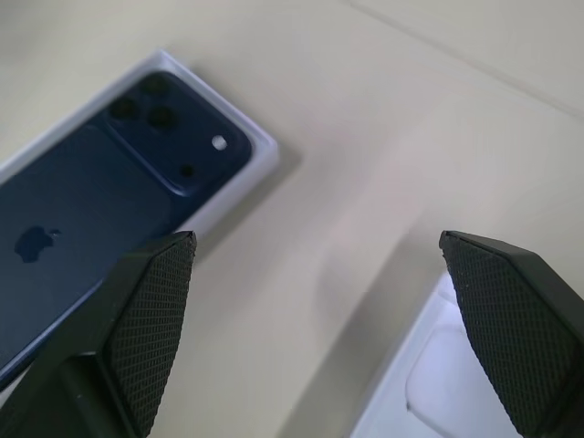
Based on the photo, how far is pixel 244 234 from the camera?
17.0cm

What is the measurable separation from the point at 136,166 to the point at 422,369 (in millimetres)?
153

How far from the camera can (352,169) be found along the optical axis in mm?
177

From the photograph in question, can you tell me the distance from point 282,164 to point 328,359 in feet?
0.304

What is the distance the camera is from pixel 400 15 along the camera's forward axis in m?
0.209

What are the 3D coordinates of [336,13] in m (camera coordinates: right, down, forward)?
(0.029, -0.122, 0.213)

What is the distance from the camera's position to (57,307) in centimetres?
15.1

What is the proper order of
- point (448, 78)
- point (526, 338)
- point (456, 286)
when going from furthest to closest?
point (448, 78)
point (456, 286)
point (526, 338)

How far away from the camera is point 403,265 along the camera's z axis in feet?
0.517

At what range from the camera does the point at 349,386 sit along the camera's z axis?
0.143 m

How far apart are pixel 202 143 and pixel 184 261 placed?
0.306 ft

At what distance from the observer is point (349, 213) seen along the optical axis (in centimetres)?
17.0

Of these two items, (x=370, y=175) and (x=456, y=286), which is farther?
(x=370, y=175)

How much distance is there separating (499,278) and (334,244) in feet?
0.305

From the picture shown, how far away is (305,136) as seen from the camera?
7.28 inches

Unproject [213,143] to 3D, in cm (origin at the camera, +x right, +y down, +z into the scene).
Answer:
(-3.5, -3.5, 17.1)

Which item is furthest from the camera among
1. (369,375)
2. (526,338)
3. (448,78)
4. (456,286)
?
(448,78)

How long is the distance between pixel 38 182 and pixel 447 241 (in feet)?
0.593

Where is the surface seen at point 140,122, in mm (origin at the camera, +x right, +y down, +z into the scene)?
(-72, -47, 176)

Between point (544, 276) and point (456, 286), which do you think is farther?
point (456, 286)

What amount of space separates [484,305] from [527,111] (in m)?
0.146

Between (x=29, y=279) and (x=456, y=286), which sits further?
(x=29, y=279)

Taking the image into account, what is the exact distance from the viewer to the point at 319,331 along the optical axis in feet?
0.499
